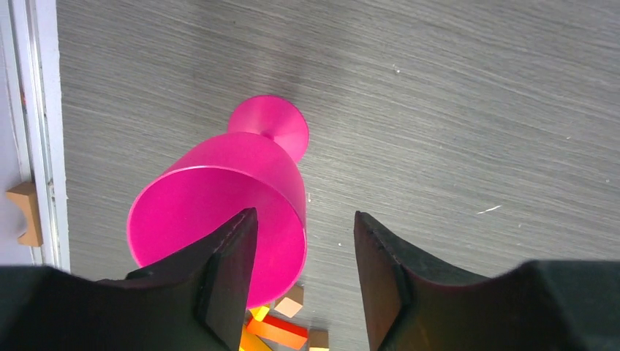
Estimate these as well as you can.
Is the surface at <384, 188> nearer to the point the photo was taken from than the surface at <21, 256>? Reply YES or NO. YES
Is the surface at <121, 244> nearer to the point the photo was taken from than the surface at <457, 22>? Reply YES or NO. NO
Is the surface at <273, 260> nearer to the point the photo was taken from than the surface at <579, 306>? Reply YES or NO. NO
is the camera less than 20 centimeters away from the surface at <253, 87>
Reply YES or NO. NO
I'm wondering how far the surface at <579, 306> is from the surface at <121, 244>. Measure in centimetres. about 40.6 centimeters
